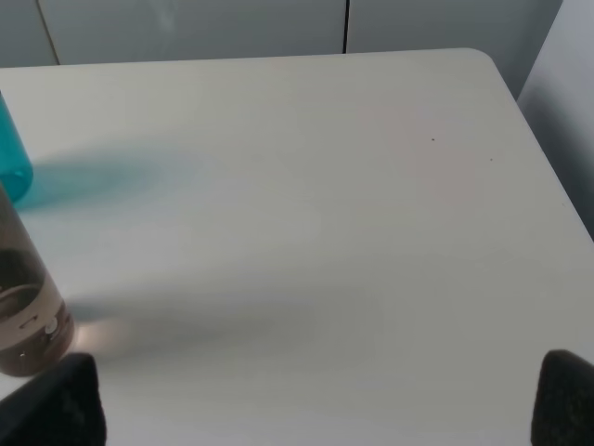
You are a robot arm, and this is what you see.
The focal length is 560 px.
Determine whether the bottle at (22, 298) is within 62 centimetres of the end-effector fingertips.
Yes

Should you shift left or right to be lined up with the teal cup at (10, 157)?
Left

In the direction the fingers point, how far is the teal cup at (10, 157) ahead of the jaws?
37.6 centimetres

